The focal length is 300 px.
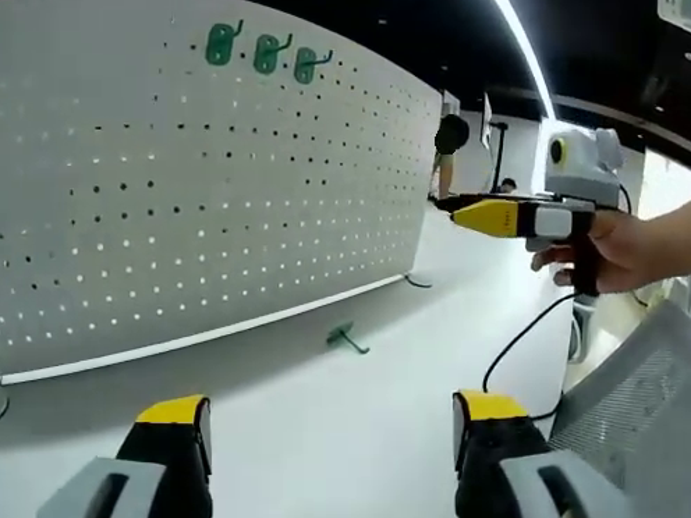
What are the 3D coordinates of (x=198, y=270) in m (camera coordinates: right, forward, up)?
(-0.150, 0.276, -0.012)

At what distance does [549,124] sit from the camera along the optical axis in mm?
3990

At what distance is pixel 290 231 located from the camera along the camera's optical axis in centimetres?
34.8

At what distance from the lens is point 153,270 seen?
0.786 ft

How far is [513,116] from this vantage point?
4416 millimetres

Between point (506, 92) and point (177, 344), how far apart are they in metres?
5.35

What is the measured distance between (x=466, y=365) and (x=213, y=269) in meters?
0.32

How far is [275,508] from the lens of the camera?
0.470 ft

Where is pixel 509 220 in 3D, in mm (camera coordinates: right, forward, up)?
(116, 184, 27)

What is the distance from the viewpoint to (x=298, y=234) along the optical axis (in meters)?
0.36

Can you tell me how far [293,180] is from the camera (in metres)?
0.32

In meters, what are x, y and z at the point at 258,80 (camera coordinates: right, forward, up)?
(-0.085, 0.247, 0.180)

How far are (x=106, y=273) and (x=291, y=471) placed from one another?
23.3 centimetres

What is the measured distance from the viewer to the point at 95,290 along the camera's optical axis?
19.8 cm

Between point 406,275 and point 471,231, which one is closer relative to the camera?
point 406,275

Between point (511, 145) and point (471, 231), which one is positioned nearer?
point (471, 231)

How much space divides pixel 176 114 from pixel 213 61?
0.06m

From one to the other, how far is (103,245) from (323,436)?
25.4 centimetres

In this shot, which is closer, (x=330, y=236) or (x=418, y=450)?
(x=418, y=450)

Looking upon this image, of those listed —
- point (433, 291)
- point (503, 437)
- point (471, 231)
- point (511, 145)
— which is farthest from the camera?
point (511, 145)

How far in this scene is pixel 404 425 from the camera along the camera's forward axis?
23.8 centimetres

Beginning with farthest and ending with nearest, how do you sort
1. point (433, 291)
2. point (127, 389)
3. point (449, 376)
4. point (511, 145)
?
point (511, 145), point (433, 291), point (449, 376), point (127, 389)

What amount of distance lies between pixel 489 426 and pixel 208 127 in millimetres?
295
